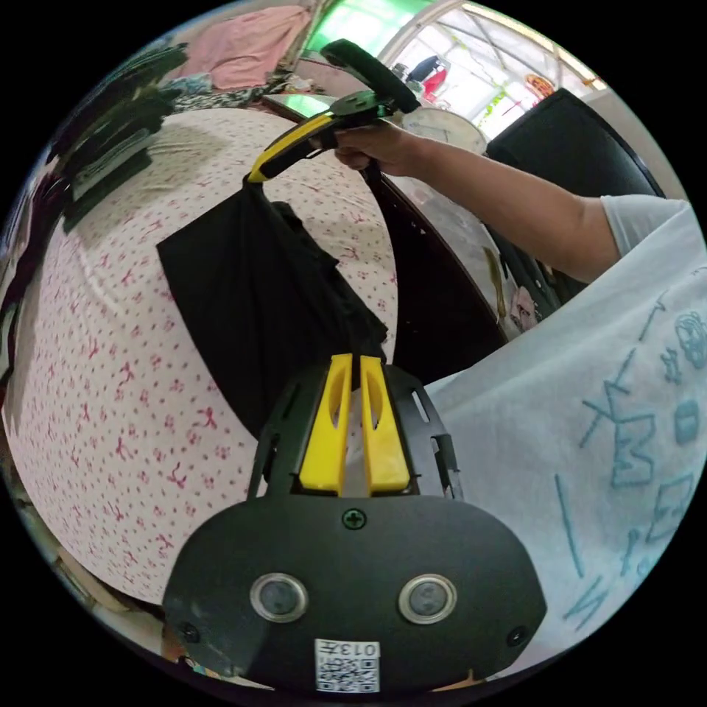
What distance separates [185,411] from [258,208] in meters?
0.297

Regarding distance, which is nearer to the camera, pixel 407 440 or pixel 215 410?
pixel 407 440

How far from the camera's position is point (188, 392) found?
0.635ft

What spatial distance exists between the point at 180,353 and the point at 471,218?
2.383 ft

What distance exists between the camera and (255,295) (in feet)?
0.766

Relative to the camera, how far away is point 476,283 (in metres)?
0.401

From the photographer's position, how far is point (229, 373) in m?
0.214

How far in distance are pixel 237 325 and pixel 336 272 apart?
153mm

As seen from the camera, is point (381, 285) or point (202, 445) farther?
point (381, 285)

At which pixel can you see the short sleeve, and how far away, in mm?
(257, 294), 234 mm

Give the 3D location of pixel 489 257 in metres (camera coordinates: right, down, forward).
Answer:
(0.355, -0.270, 0.446)

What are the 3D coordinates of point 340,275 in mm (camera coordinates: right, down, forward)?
(-22, -119, 282)

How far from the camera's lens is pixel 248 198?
0.791 ft

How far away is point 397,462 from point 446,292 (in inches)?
17.74

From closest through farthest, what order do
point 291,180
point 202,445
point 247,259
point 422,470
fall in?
point 422,470, point 202,445, point 247,259, point 291,180

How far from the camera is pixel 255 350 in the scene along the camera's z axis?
227mm

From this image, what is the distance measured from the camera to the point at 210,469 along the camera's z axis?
0.617ft

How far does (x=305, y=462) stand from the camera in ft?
0.216
